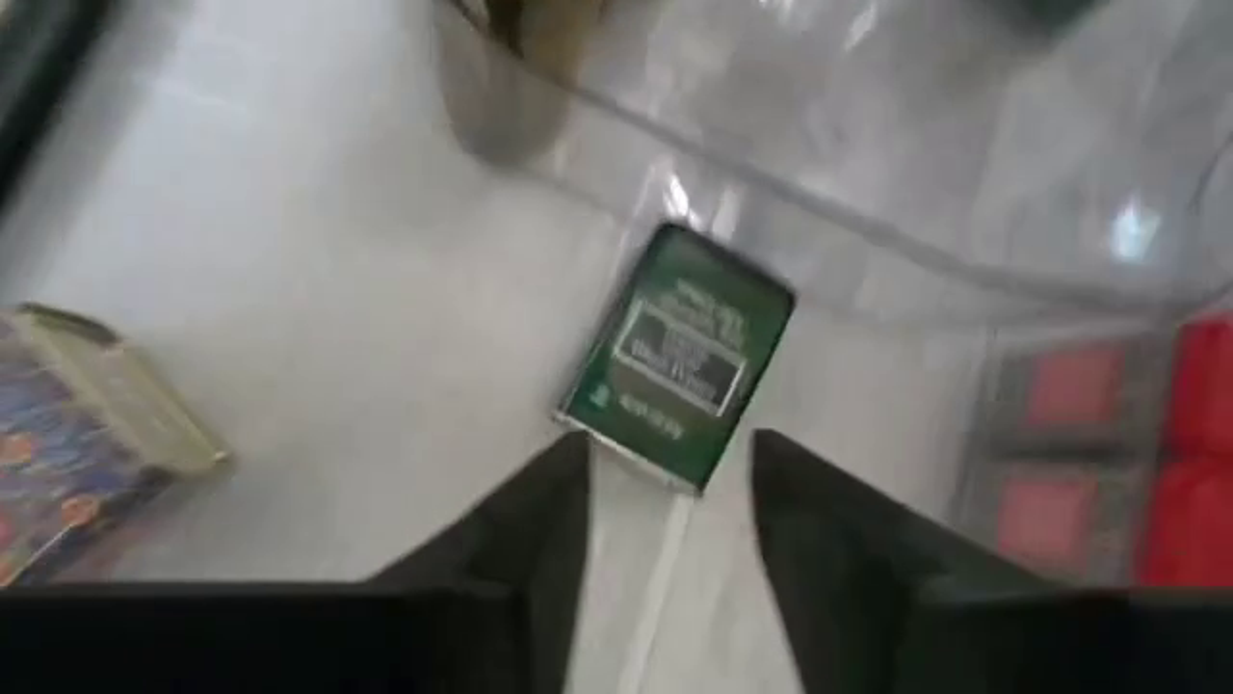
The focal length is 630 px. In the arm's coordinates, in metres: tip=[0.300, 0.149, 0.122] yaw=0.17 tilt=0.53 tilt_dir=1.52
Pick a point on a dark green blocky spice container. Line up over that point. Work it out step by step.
Dark green blocky spice container: pixel (686, 340)
Going straight down, the gripper lands at: (613, 459)
Error right in the picture: about 0.025 m
Error up in the picture: about 0.040 m
Picture right, in the arm's axes = (cos(yaw), sin(yaw)) = (cos(0.17), sin(0.17)) = (0.986, 0.169)
Picture up, in the arm's axes = (-sin(yaw), cos(yaw)) = (-0.169, 0.986)
Move = error right * picture right + error up * picture up = 0.025 * (0.986, 0.169) + 0.040 * (-0.169, 0.986) = (0.018, 0.044) m
Goal = tip + move = (0.300, 0.149) + (0.018, 0.044) = (0.318, 0.193) m
Length of the move = sqrt(0.018^2 + 0.044^2) = 0.048 m
Lined up before the move (within 0.02 m)? 0.048 >= 0.02, so no
